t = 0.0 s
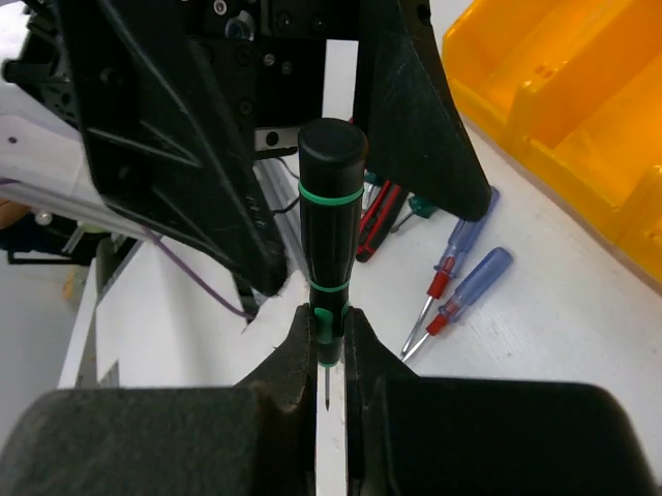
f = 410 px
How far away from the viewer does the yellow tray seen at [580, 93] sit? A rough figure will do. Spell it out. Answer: thirty-two centimetres
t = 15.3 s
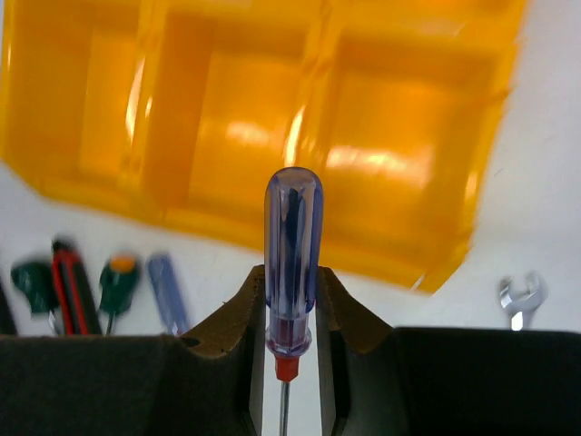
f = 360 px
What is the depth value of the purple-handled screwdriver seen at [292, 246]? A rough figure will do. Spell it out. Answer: eleven centimetres
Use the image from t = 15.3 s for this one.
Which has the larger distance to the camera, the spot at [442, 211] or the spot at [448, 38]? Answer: the spot at [442, 211]
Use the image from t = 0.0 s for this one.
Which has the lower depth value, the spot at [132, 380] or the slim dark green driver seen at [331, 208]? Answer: the slim dark green driver seen at [331, 208]
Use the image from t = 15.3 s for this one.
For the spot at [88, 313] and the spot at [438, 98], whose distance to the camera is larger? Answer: the spot at [88, 313]
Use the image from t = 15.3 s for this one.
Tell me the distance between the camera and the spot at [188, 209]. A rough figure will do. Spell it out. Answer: thirty-two centimetres
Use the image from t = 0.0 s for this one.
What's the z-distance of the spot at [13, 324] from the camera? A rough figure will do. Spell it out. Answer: one hundred fifty-seven centimetres
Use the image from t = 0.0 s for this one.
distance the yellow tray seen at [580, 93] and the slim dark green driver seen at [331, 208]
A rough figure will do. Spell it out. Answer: thirty-two centimetres
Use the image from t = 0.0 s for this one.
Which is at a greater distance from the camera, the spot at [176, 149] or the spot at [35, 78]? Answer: the spot at [35, 78]
